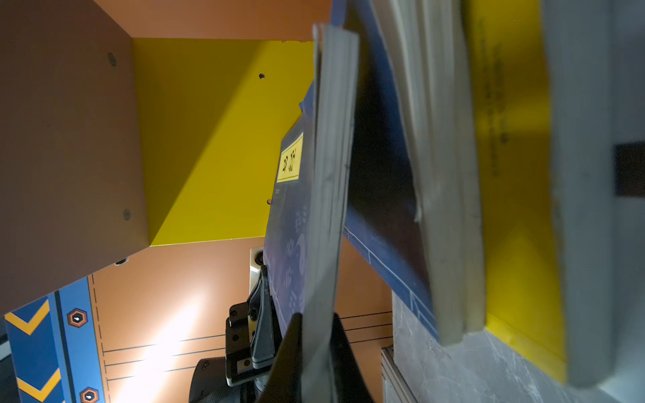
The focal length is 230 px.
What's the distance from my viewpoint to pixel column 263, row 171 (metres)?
0.250 m.
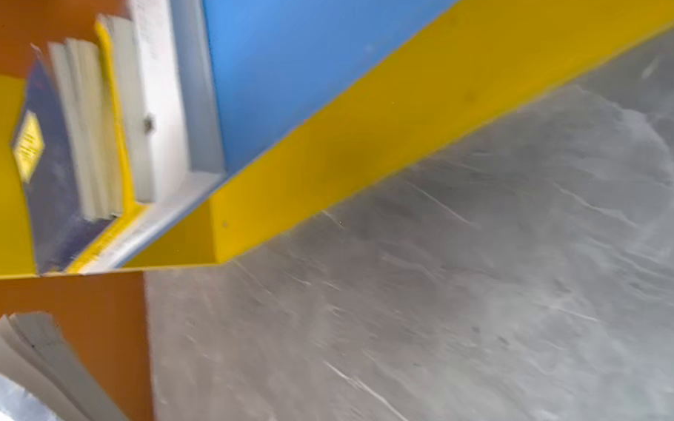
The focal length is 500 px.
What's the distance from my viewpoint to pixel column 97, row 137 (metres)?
0.343 m.
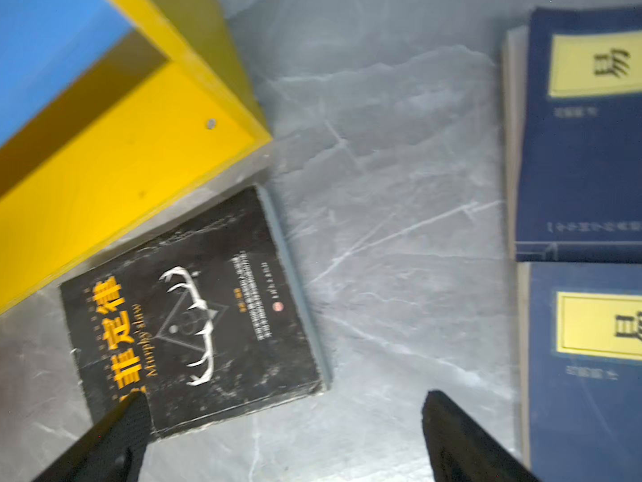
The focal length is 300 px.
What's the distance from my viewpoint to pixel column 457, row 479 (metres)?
0.086 m.
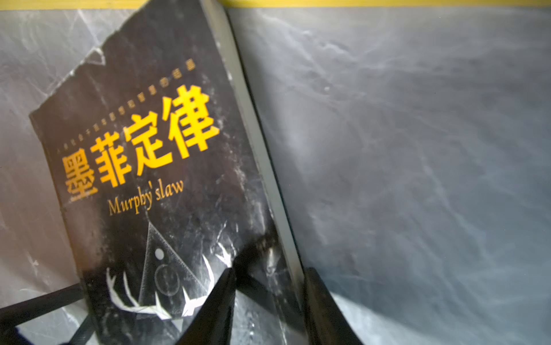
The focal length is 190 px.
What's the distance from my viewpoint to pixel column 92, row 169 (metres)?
0.115 m.
